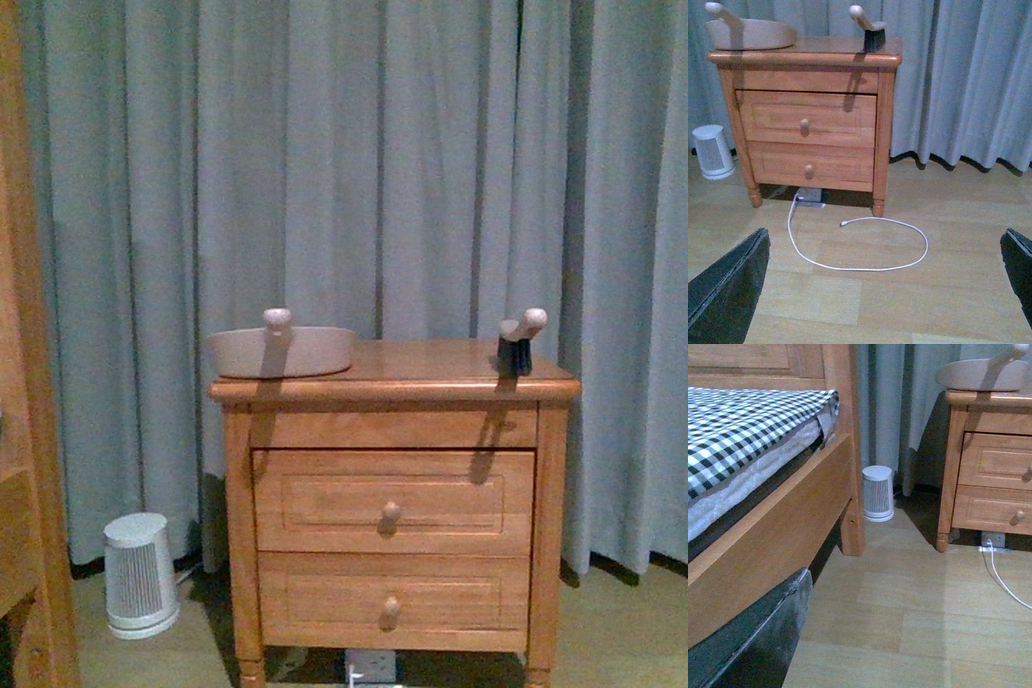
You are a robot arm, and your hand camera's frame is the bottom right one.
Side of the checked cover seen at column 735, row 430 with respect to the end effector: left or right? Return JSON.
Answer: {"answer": "left"}
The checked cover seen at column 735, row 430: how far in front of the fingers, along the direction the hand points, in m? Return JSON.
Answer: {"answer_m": 0.277}
